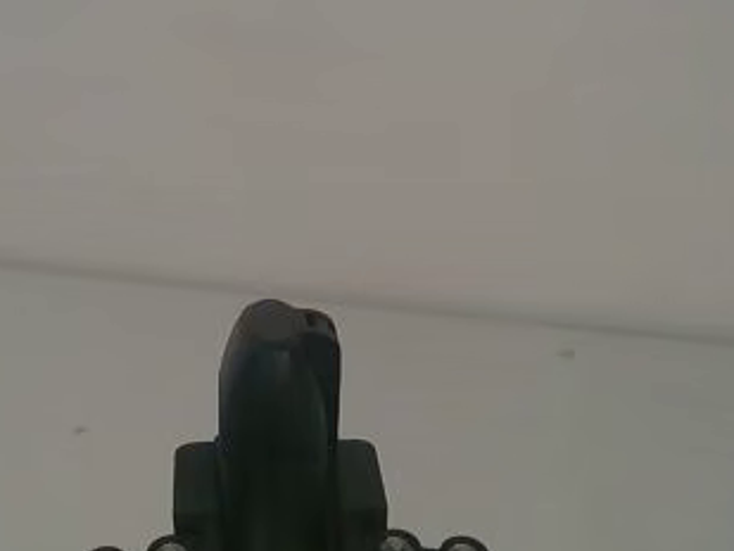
Could you tell me how far apart pixel (x=585, y=131) and pixel (x=426, y=309) really are?
(A) 13.5cm
(B) 6.9cm
(C) 3.5cm
(D) 26.6cm
(A)
Pick the farther one: pixel (x=585, y=131) or pixel (x=319, y=526).
(A) pixel (x=585, y=131)
(B) pixel (x=319, y=526)
(A)
Figure out whether pixel (x=511, y=499) or pixel (x=416, y=153) is nearer the camera.
(A) pixel (x=416, y=153)
(B) pixel (x=511, y=499)
(B)
Along the viewing direction, how far away is pixel (x=426, y=309)?
(A) 122.7cm
(B) 56.8cm
(B)
